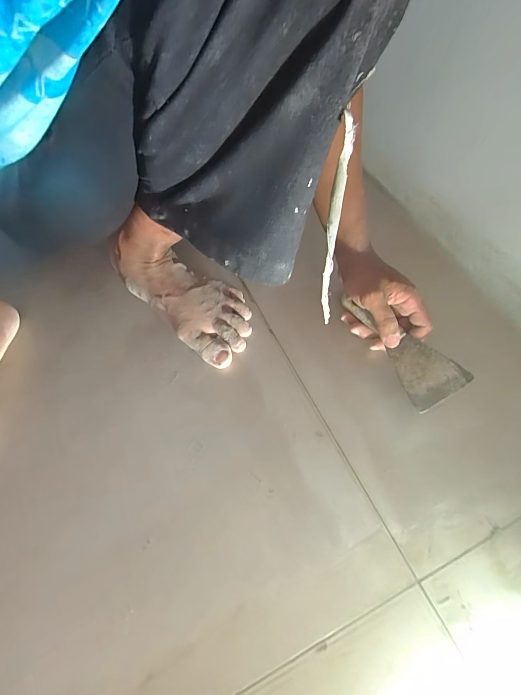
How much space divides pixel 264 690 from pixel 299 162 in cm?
38.6

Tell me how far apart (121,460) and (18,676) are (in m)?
0.179

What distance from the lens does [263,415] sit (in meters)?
0.389

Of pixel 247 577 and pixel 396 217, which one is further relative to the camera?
pixel 396 217

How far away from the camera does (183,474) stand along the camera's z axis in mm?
356

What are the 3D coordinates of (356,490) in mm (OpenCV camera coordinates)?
(96, 143, 344)

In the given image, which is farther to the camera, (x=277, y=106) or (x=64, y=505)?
(x=64, y=505)

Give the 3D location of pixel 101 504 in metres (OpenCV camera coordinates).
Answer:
(-0.160, 0.158, 0.348)

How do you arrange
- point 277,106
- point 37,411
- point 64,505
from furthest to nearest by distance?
point 37,411 → point 64,505 → point 277,106

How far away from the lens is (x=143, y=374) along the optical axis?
1.359 ft

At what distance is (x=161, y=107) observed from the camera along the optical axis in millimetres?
205

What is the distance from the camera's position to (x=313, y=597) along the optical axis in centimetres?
30.1

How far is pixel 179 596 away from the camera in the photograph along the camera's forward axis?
30.2cm

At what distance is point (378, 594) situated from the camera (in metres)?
0.302

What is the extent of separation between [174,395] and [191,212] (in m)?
0.207

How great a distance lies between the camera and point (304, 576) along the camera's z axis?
12.21 inches

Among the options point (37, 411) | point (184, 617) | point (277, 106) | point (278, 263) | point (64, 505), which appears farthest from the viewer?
point (37, 411)

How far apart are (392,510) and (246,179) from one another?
0.320m

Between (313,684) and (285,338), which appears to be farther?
(285,338)

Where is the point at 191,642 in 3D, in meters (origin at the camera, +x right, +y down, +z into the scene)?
(-0.057, 0.242, 0.284)

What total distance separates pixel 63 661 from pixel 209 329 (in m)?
0.326

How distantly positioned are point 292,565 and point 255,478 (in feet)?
0.271

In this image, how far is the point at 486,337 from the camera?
603 millimetres
